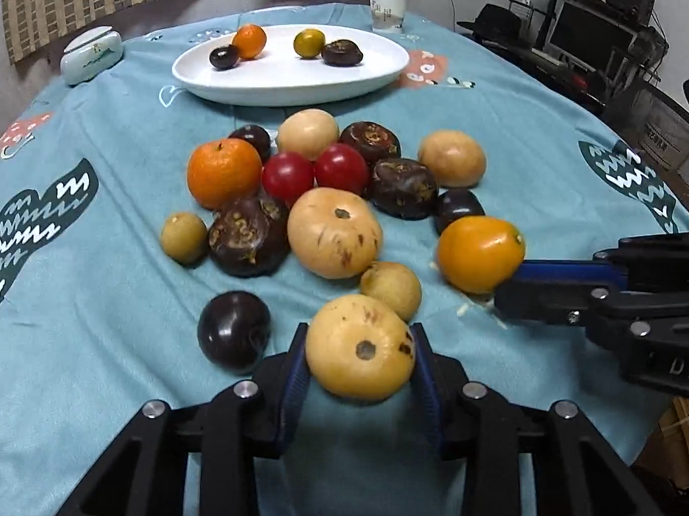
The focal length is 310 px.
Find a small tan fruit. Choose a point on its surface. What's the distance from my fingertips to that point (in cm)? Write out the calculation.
Where the fingertips would meet: at (358, 332), depth: about 13.1 cm
Small tan fruit: at (390, 288), depth: about 12.2 cm
Forward = object depth - fingertip depth = 12.2 - 13.1 = -0.9 cm
Right of the fingertips: about 1.3 cm
Down from the fingertips: about -2.0 cm
Total distance = sqrt(forward^2 + right^2 + down^2) = sqrt((-0.9)^2 + 1.3^2 + (-2.0)^2) = 2.5 cm
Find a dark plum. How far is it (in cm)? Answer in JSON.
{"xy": [234, 329], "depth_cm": 10.6}
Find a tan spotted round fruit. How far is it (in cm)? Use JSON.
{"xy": [360, 345], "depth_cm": 9.3}
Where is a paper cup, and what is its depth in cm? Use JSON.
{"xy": [387, 11], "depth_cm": 42.3}
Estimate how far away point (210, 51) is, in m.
0.295
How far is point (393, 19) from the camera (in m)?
0.434
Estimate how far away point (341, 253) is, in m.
0.123
